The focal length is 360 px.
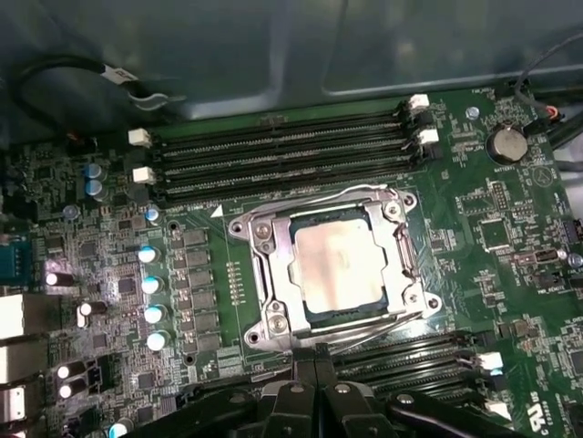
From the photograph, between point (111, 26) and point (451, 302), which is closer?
point (111, 26)

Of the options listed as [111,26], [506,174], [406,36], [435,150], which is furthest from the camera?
[506,174]

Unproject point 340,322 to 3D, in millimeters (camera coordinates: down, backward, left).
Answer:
(50, -182, -25)

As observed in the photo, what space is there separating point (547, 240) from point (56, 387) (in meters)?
0.264

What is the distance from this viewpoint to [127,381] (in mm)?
169

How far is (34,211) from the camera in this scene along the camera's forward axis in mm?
180

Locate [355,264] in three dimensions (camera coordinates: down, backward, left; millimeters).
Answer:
(21, -181, -33)

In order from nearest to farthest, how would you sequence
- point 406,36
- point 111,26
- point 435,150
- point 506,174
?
point 111,26
point 406,36
point 435,150
point 506,174

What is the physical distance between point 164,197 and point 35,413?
0.110m

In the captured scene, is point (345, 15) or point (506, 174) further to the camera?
point (506, 174)

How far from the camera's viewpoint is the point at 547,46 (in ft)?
0.628

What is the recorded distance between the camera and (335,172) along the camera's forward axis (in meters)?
0.196

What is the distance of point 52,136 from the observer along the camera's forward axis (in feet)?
0.607

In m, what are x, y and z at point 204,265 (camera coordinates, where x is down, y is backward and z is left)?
(0.021, -0.179, 0.042)

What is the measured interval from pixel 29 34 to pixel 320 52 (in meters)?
0.112

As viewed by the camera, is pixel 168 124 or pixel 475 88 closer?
pixel 168 124

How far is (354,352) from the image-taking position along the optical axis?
0.178m

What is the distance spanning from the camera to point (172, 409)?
168 mm

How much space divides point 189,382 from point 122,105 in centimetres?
13.8

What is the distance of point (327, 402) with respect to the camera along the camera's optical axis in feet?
0.349

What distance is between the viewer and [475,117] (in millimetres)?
211

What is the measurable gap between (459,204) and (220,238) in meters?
0.132

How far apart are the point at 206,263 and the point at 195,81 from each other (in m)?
0.087
